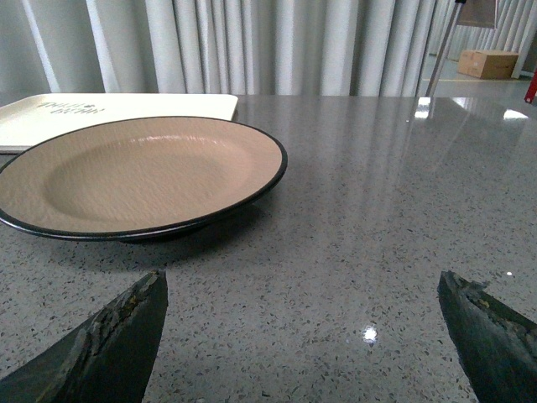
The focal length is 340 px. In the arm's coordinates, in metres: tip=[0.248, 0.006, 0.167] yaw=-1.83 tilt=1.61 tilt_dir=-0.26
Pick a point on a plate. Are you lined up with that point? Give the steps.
Plate: pixel (143, 176)
Spot straight below the gripper: below the image
Error right in the image ≈ -0.125 m
Error up in the image ≈ 0.207 m
Image right, in the arm's axes = (cos(yaw), sin(yaw)) = (cos(-1.83), sin(-1.83)) = (-0.256, -0.967)
Image up, in the arm's axes = (-sin(yaw), cos(yaw)) = (0.967, -0.256)
Move = error right × image right + error up × image up = -0.125 × (-0.256, -0.967) + 0.207 × (0.967, -0.256) = (0.232, 0.068) m
Target = tip + move = (0.248, 0.006) + (0.232, 0.068) = (0.480, 0.074) m
Distance to move = √(0.232² + 0.068²) = 0.242 m
Lined up (within 0.02 m)? 0.242 ≥ 0.02, so no
